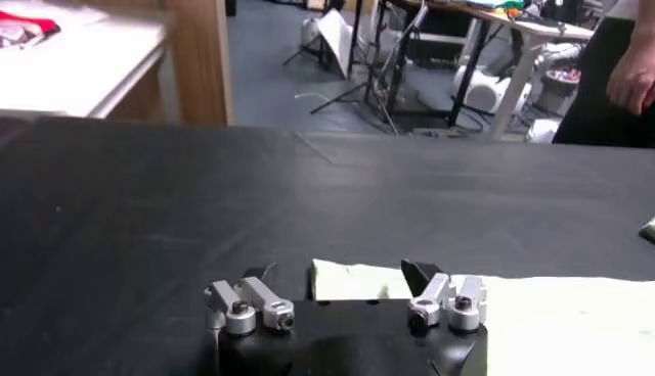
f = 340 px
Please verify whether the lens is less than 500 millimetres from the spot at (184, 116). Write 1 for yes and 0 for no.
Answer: 0
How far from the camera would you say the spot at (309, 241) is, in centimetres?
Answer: 25.7 centimetres, roughly.
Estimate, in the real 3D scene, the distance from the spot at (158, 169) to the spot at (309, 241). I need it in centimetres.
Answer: approx 15.8 centimetres
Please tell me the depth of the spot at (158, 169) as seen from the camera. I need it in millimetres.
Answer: Its depth is about 303 millimetres.
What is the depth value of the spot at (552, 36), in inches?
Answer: Approximately 48.3 inches.
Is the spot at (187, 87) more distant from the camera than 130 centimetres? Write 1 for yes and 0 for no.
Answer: 0
